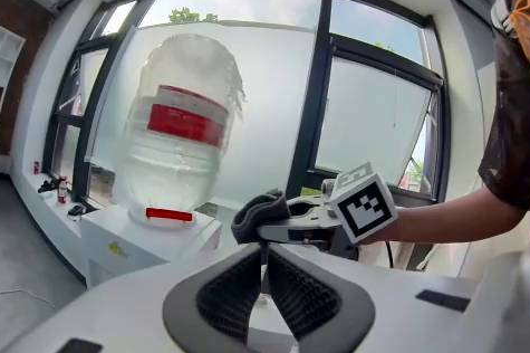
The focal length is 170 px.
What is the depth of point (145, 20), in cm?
115.5
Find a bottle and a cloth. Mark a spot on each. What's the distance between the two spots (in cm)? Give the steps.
Bottle: at (186, 104), depth: about 32.5 cm
Cloth: at (268, 206), depth: about 23.0 cm
Gap across the image: about 24.4 cm
Depth gap = 32.5 - 23.0 = 9.5 cm
Total distance = sqrt(gap across the image^2 + depth gap^2) = sqrt(24.4^2 + 9.5^2) = 26.2 cm
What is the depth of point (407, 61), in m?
0.800
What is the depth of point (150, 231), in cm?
32.1
